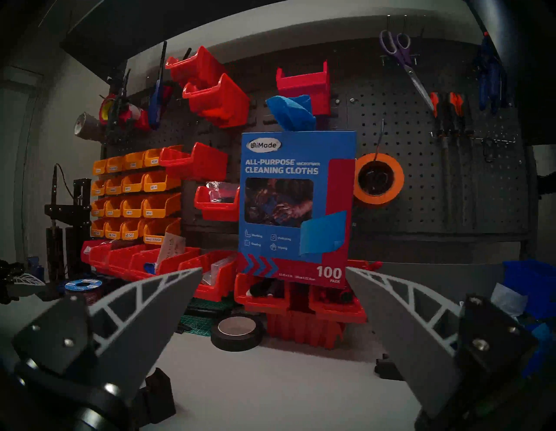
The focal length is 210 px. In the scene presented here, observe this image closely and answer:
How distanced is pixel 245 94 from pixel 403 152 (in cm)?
44.6

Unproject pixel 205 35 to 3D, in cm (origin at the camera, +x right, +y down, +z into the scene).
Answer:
(-28.4, -74.0, 76.7)

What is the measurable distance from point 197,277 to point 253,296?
30.0 centimetres

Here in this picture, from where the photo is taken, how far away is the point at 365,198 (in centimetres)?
43.0

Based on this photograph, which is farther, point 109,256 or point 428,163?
point 109,256

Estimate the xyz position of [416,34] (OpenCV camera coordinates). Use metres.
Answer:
(0.453, -0.573, 0.527)

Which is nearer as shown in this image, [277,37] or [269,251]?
[269,251]

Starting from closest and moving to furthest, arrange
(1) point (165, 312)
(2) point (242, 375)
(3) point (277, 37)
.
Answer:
1. (1) point (165, 312)
2. (2) point (242, 375)
3. (3) point (277, 37)

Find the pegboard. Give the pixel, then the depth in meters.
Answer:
(436, 192), 0.434 meters

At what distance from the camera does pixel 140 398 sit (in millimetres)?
194

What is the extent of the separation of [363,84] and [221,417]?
0.699 metres

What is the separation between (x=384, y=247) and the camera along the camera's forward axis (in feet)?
1.560

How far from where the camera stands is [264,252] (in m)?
0.343

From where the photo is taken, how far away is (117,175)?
696 millimetres

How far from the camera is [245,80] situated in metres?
0.581

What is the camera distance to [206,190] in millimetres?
462

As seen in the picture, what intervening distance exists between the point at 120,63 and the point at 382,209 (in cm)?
115.0

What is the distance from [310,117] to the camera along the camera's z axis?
0.352m
